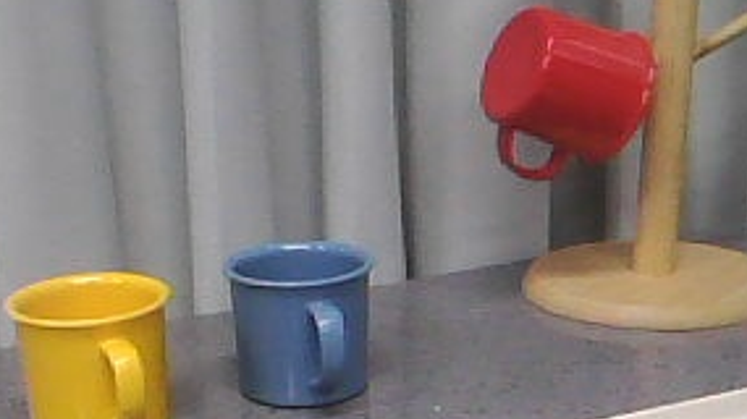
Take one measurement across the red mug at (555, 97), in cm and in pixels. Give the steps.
Actual size ≈ 9.4 cm
Opposite edges: (482, 77), (641, 122)
Size in the image = √((641 - 482)² + (122 - 77)²) = 165 px
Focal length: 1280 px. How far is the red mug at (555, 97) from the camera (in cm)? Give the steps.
Depth = focal length × actual size / size in the image = 1280 × 9.4 / 165 = 72.9 cm
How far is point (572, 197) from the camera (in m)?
0.894
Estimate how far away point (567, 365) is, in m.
0.689
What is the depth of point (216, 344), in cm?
74.8
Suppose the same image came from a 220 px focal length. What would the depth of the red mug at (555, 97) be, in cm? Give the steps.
Depth = focal length × actual size / size in the image = 220 × 9.4 / 165 = 12.5 cm
